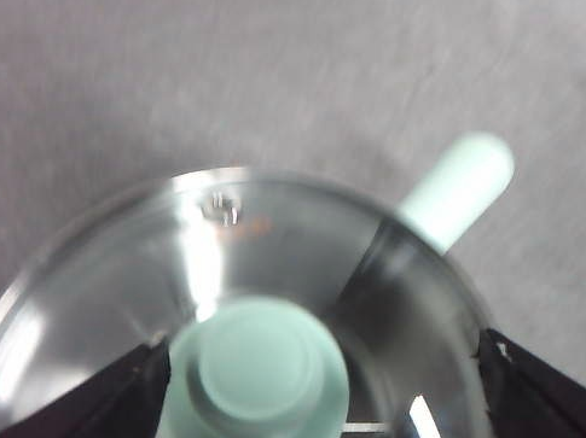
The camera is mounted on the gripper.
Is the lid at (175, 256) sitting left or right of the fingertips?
Left, as far as I can tell.
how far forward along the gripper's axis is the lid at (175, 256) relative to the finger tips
Looks like 6.9 centimetres.
